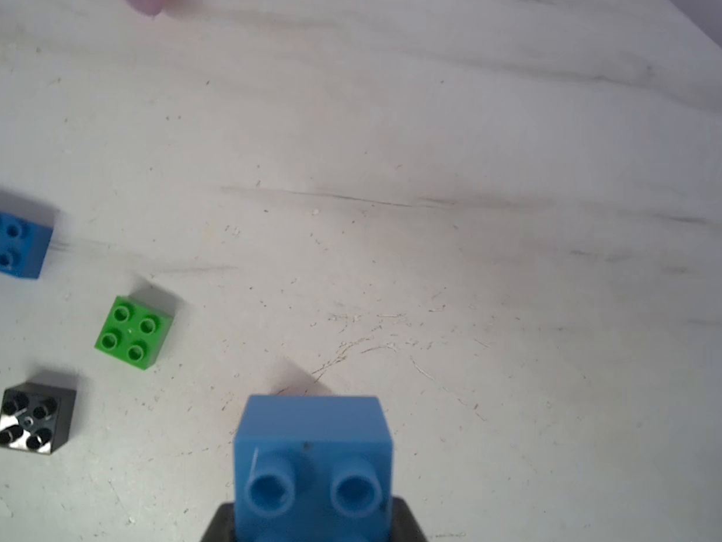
Would you say the green brick seen at (136, 328) is wider than 2 centimetres? Yes or no? Answer: Yes
Estimate how far from the lens the blue brick seen at (311, 447) is. (Unit: centimeters) Answer: 7.5
